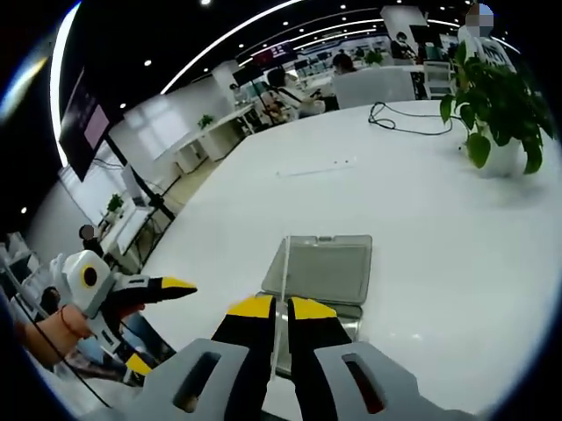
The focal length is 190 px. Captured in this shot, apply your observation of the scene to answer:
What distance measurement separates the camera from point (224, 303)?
33.2cm

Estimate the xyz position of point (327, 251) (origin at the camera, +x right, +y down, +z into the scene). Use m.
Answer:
(0.076, 0.061, 0.300)

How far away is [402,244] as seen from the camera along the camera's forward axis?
0.26m

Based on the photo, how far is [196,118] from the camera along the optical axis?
4774mm

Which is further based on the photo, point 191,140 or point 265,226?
point 191,140

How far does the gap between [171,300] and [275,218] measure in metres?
0.36

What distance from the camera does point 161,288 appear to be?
0.19m

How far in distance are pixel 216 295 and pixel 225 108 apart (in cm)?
680.7

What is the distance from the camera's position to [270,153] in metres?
0.78

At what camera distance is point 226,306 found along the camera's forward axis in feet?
1.06

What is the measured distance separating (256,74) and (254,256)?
3.69 meters

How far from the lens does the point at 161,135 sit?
401.0cm

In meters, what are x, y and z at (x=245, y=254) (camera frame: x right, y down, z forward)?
(-0.081, 0.090, 0.405)

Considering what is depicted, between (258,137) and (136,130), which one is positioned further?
(136,130)

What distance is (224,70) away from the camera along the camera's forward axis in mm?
4235

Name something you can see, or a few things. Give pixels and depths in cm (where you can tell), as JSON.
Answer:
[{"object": "divider", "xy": [281, 295]}, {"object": "box", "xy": [325, 267], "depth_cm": 27.9}]

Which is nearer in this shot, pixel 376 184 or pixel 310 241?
pixel 310 241

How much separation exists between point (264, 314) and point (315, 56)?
294.69 inches
